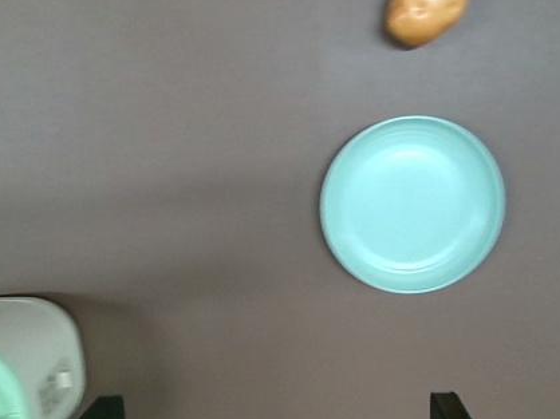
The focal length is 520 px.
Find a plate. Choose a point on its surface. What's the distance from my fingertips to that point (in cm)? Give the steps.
Where the fingertips would meet: at (283, 388), depth ≈ 15.5 cm
Plate: at (411, 190), depth ≈ 58.1 cm
Forward = object depth − fingertip depth = 58.1 − 15.5 = 42.6 cm
Right of the fingertips ≈ 11.8 cm
Down from the fingertips ≈ -7.6 cm
Distance = √(forward² + right² + down²) = √(42.6² + 11.8² + (-7.6)²) = 44.9 cm
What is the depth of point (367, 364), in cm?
62.6
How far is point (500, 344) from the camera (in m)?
0.62
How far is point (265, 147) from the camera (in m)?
0.58
